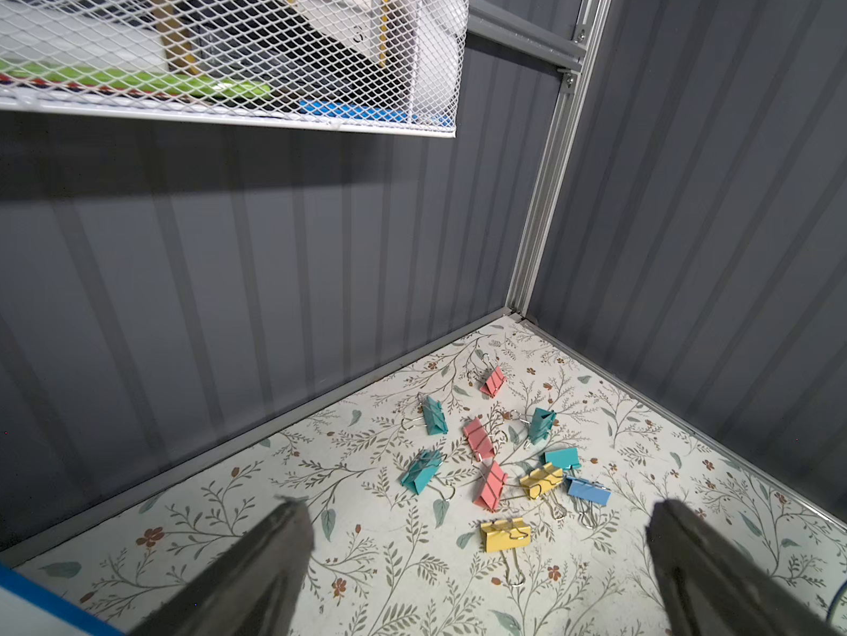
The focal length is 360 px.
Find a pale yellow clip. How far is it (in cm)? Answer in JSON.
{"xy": [509, 534], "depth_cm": 38.4}
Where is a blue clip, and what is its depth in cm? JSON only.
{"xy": [427, 463], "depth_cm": 42.6}
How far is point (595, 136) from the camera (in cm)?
64.3
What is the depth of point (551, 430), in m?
0.527
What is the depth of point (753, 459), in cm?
61.2
